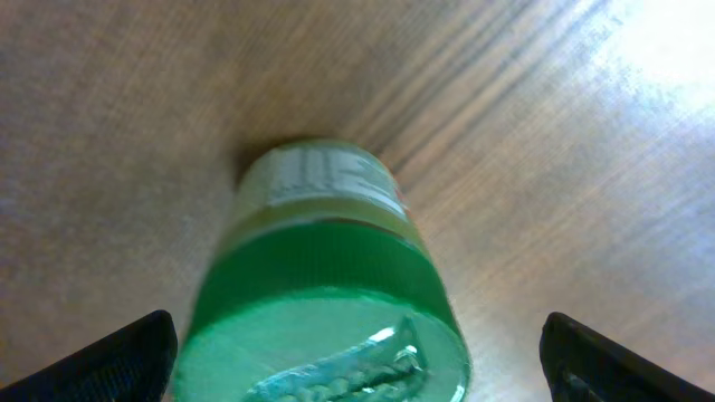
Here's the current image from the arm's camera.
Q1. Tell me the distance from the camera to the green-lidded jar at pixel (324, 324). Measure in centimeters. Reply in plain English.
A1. Roughly 7.0cm from the viewpoint.

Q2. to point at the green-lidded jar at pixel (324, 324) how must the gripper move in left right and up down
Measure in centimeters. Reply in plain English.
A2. Adjust 0.5cm to the left and 2.0cm up.

